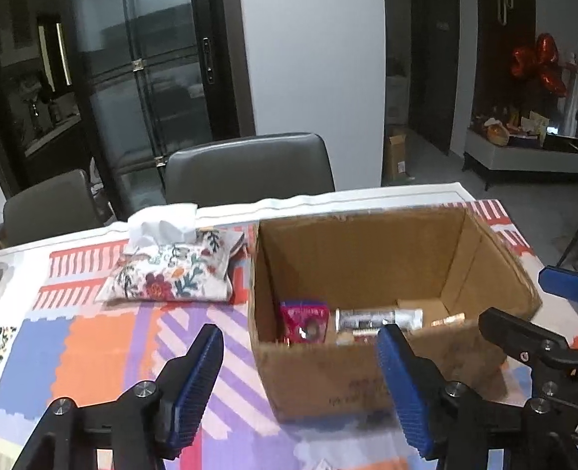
**Question:** depth from camera for the surface at (141,198)
a: 0.84 metres b: 1.56 metres c: 0.45 metres
**Answer:** b: 1.56 metres

**Question:** the surface at (84,205) or the surface at (171,396) nearer to camera
a: the surface at (84,205) b: the surface at (171,396)
**Answer:** b: the surface at (171,396)

**Question:** Judging from the image, how far is the surface at (84,205) from the surface at (171,396)?
a: 0.47 metres b: 1.44 metres c: 0.83 metres
**Answer:** c: 0.83 metres

